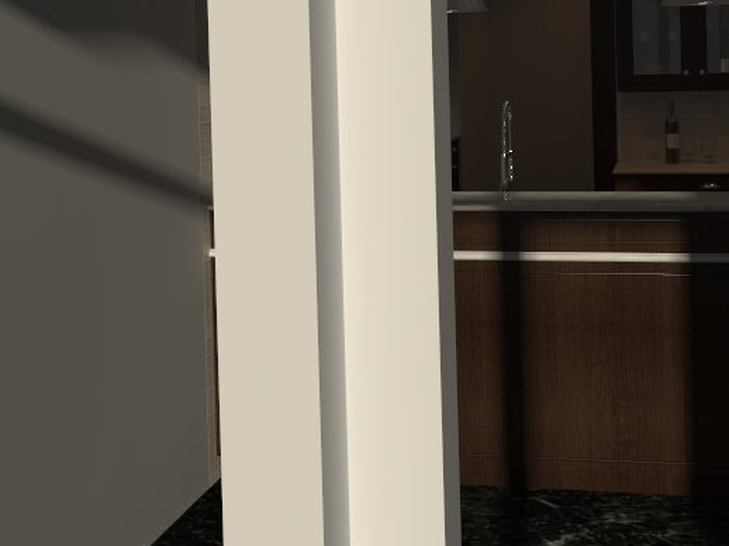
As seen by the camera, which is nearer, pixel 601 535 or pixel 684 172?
pixel 601 535

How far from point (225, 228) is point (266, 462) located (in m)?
0.14

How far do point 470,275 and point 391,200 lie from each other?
3925 millimetres

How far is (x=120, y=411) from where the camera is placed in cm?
424

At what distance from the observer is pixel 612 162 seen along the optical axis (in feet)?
25.4

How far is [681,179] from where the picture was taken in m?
7.07

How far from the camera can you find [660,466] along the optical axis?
466cm

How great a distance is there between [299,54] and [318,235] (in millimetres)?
111

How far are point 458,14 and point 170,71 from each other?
18.5 ft

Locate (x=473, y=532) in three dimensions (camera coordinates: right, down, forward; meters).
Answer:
(0.38, 0.88, 4.50)

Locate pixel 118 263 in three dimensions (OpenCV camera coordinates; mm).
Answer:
(-803, -36, 4173)

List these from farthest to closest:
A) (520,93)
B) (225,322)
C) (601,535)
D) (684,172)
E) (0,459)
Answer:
1. (520,93)
2. (684,172)
3. (601,535)
4. (0,459)
5. (225,322)

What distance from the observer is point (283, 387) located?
78 centimetres

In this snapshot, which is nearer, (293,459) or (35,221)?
(293,459)

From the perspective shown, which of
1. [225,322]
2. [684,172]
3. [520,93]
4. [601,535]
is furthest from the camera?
[520,93]

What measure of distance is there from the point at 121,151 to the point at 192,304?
2.75 feet

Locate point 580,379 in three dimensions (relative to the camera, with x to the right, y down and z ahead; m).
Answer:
(0.80, 0.39, 4.68)

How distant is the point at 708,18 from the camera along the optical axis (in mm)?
7150

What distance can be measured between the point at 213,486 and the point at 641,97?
155 inches

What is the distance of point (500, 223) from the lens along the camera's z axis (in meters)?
4.65

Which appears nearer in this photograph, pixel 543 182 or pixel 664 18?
pixel 664 18

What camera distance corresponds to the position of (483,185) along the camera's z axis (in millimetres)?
11048

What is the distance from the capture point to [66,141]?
378 cm
